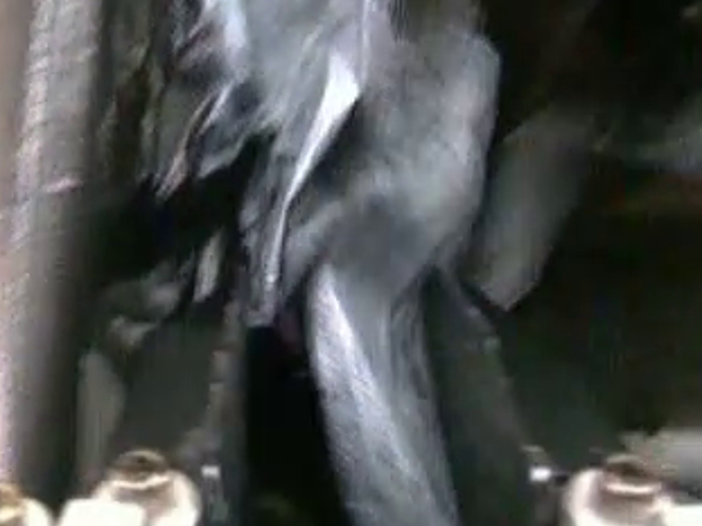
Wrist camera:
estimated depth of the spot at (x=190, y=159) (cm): 12.5
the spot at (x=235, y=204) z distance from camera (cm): 12.8
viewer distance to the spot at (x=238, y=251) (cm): 12.7
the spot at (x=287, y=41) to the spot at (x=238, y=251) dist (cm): 2.9
